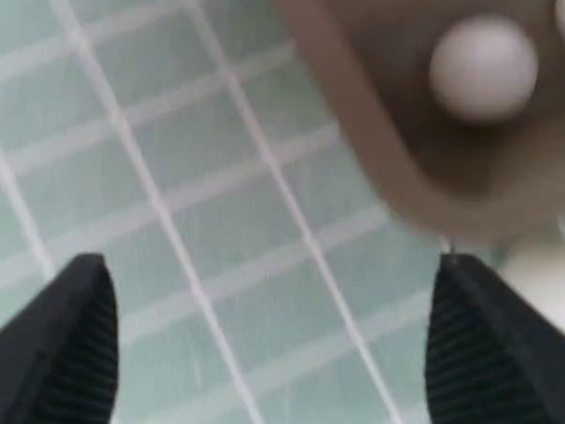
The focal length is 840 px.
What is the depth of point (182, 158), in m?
0.326
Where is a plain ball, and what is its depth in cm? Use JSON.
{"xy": [485, 54], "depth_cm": 31.7}
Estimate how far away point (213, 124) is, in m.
0.330
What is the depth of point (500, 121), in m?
0.337
